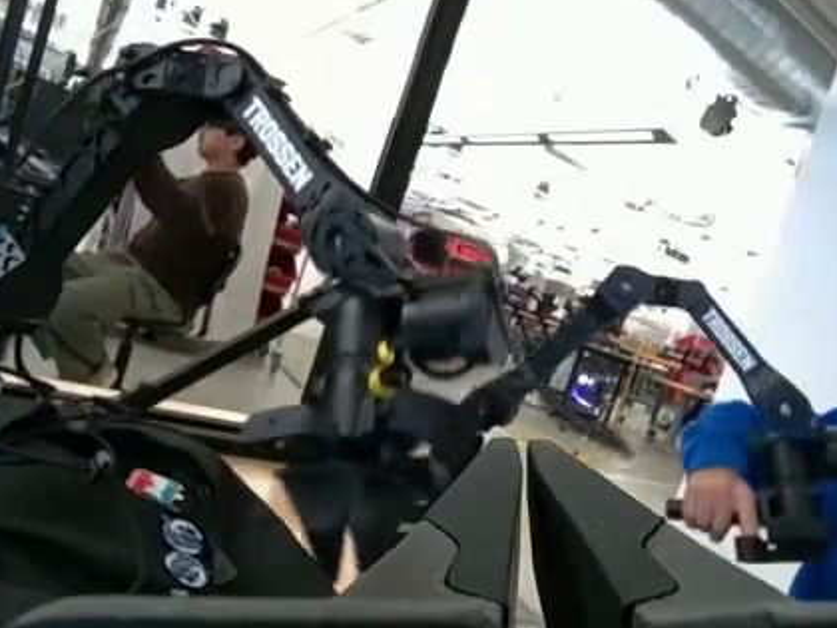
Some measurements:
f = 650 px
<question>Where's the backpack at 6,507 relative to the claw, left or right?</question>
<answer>Left</answer>
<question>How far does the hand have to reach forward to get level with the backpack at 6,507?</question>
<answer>About 5.4 in</answer>
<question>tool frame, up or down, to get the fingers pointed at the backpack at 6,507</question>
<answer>Down</answer>
